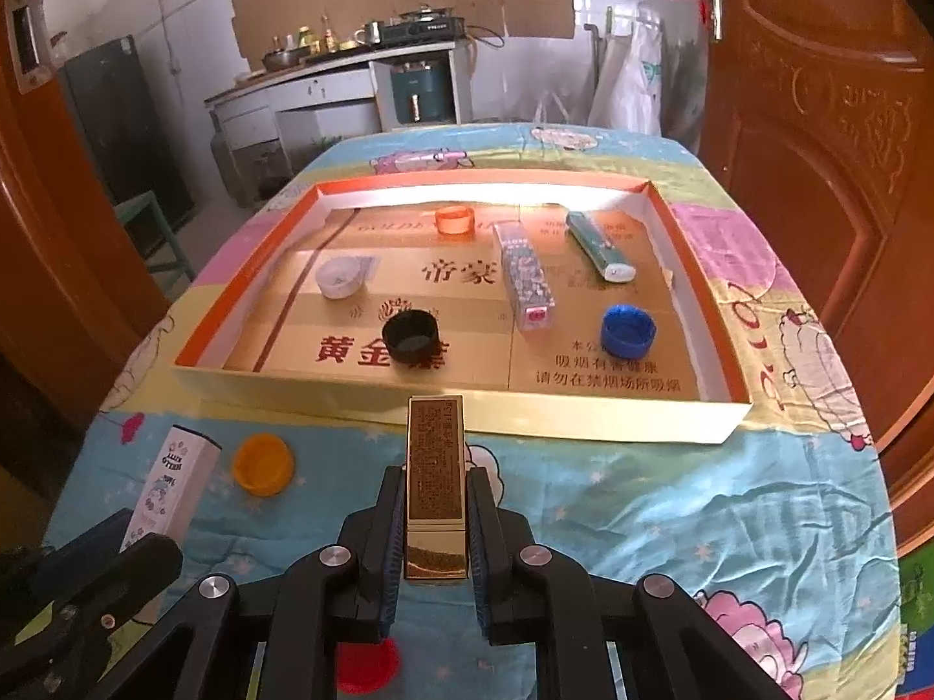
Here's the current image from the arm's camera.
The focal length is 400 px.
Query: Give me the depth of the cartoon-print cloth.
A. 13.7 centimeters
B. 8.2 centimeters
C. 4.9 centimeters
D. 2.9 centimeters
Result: A. 13.7 centimeters
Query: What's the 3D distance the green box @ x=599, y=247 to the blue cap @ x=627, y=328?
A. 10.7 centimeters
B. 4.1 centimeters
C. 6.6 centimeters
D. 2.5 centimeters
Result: C. 6.6 centimeters
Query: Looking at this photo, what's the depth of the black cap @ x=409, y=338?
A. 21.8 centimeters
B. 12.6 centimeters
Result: A. 21.8 centimeters
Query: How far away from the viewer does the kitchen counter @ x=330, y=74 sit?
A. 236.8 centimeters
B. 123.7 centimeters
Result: B. 123.7 centimeters
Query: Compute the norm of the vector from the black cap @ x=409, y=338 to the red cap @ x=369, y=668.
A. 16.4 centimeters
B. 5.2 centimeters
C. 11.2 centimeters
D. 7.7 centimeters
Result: A. 16.4 centimeters
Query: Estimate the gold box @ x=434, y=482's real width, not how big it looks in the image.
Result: 1.7 centimeters
